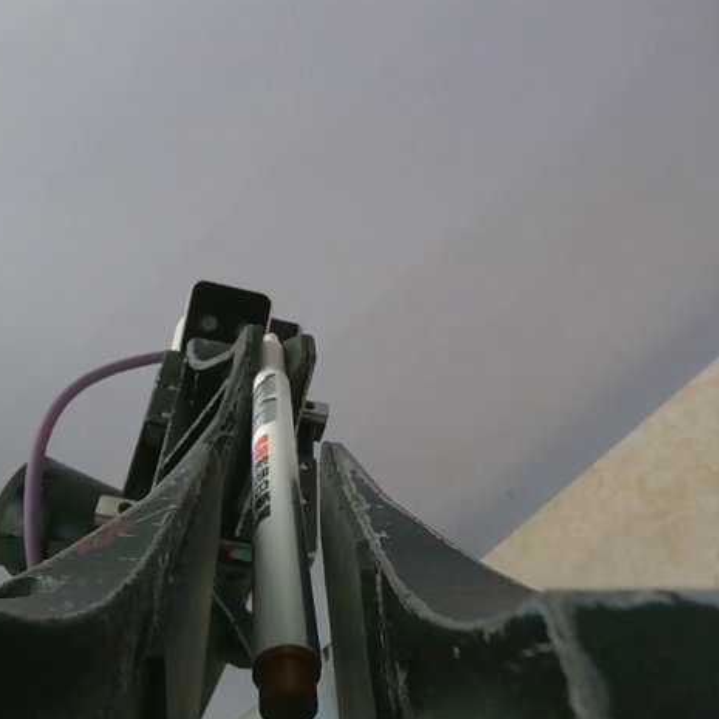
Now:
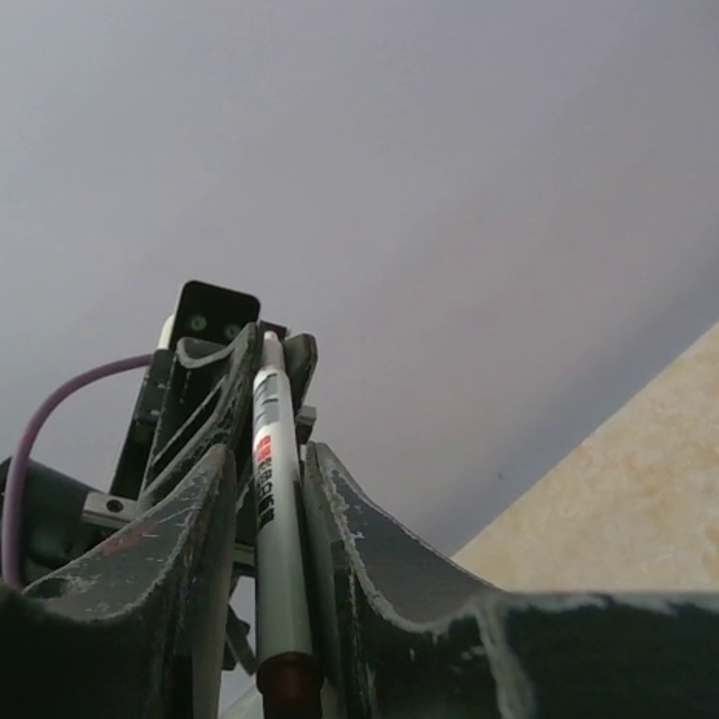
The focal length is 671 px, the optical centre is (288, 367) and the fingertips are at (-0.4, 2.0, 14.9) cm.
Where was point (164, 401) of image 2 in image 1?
[174, 403]
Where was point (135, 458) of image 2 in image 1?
[147, 460]
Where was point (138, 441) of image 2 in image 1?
[150, 443]
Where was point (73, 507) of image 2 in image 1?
[90, 509]
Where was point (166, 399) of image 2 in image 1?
[176, 401]
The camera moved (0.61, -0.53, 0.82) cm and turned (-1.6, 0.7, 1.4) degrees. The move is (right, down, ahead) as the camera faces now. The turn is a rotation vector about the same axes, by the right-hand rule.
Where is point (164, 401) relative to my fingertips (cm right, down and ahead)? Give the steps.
In image 1: (174, 403)
Lens distortion: small
With the camera's turn undone = (174, 403) rotated by (1.6, -0.7, -1.4) degrees = (166, 387)
Disparity in y = 387 - 401 = -14 px
Pixels from centre = 387 - 367 = 20 px
Depth = (focal length * move down - pixels from centre * move ahead) / disparity = (671 * (-0.53) - 20 * 0.82) / (-14) = (-355.63 - 16.4) / (-14) = -372.03 / (-14) = 26.6 cm
Right of the camera = (x - centre x) * depth / focal length = (164 - 288) * 26.6 / 671 = -4.9 cm
Down from the camera = (y - centre y) * depth / focal length = (401 - 367) * 26.6 / 671 = 1.3 cm
From the fingertips = (right, down, depth) - fingertips = (-4.9, 1.3, 26.6) - (-0.4, 2.0, 14.9) = (-4.5, -0.7, 11.7) cm
Between the fingers? no
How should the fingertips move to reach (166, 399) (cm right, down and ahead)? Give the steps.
In image 1: (176, 401)
Lens distortion: small
With the camera's turn undone = (176, 401) rotated by (1.6, -0.7, -1.4) degrees = (168, 385)
Disparity in y = 385 - 399 = -14 px
Pixels from centre = 385 - 367 = 18 px
Depth = (focal length * move down - pixels from centre * move ahead) / disparity = (671 * (-0.53) - 18 * 0.82) / (-14) = (-355.63 - 14.76) / (-14) = -370.39 / (-14) = 26.5 cm
Right of the camera = (x - centre x) * depth / focal length = (166 - 288) * 26.5 / 671 = -4.8 cm
Down from the camera = (y - centre y) * depth / focal length = (399 - 367) * 26.5 / 671 = 1.3 cm
From the fingertips = (right, down, depth) - fingertips = (-4.8, 1.3, 26.5) - (-0.4, 2.0, 14.9) = (-4.4, -0.7, 11.6) cm
Between the fingers? no
